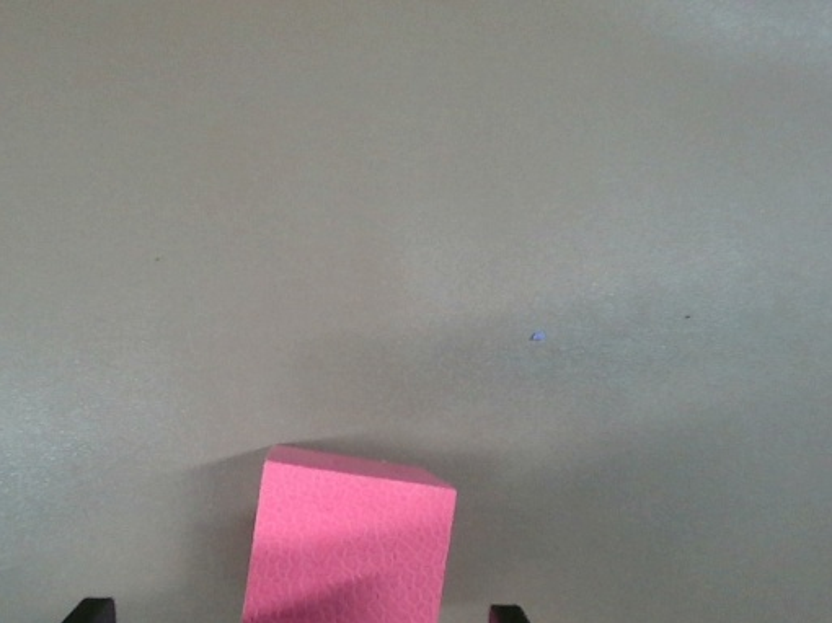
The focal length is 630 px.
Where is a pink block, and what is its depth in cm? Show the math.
Position in the image: (349, 530)
Endpoints: (253, 547), (442, 574)
Size in pixels = √((442 - 253)² + (574 - 547)²) = 191 px
Actual size ≈ 5.8 cm
Depth = focal length × actual size / size in pixels = 630 × 5.8 / 191 = 19.1 cm
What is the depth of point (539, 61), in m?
0.259
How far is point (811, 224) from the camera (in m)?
0.268
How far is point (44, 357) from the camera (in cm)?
24.3
